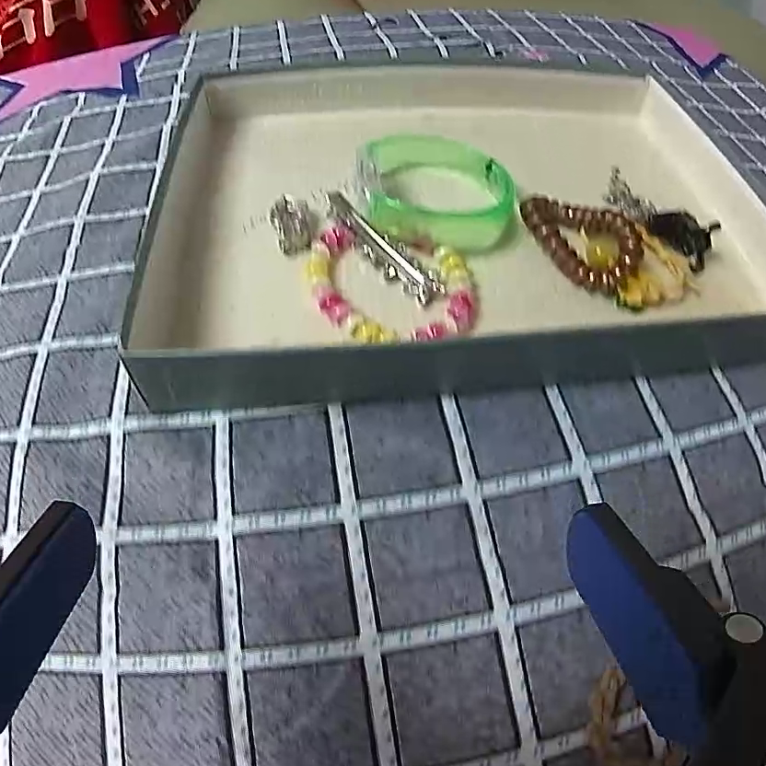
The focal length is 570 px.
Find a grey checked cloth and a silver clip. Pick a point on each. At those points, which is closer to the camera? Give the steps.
Grey checked cloth: pixel (331, 655), depth ≈ 14.3 cm
Silver clip: pixel (398, 268), depth ≈ 22.6 cm
Compare the depths: 14.3 < 22.6
Closer: grey checked cloth
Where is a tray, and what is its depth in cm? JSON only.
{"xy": [224, 326], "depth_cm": 21.8}
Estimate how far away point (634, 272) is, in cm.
20.9
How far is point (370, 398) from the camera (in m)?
0.193
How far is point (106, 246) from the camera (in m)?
0.259
